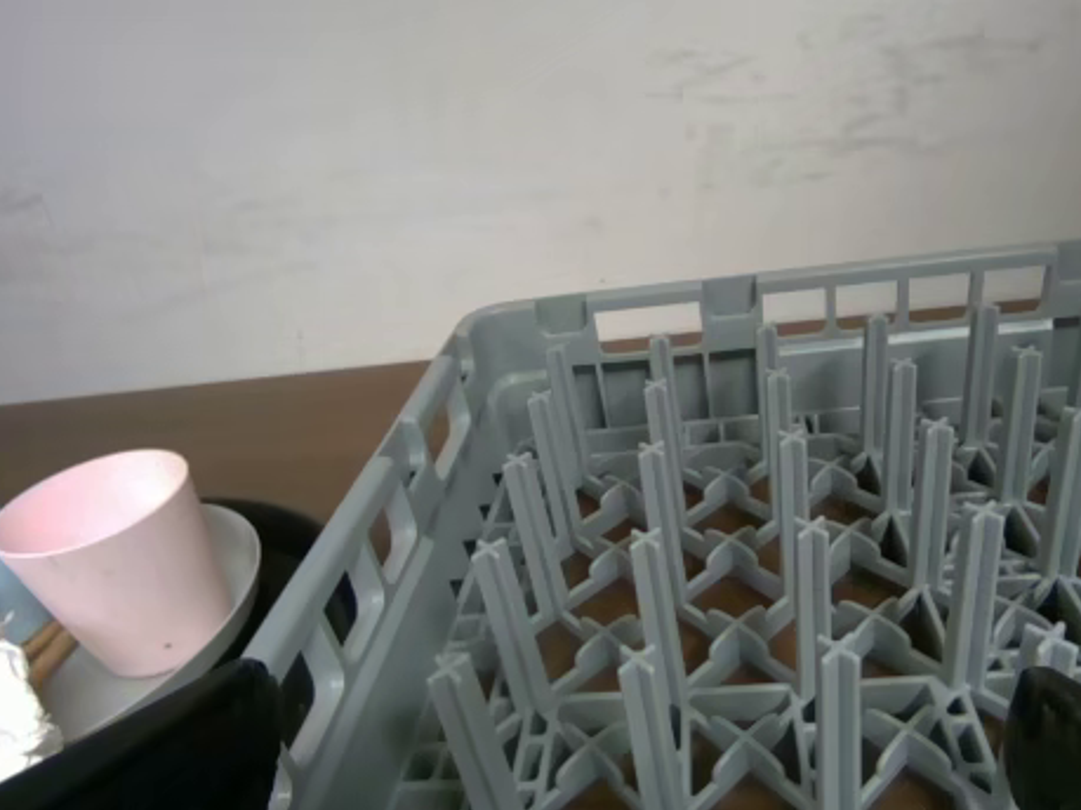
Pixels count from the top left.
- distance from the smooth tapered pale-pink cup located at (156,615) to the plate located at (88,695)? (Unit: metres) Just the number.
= 0.06
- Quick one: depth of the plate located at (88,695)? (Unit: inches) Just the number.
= 14
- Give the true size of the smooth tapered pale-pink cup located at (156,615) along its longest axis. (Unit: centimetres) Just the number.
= 10
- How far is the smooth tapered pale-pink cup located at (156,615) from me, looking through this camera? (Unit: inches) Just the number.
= 13
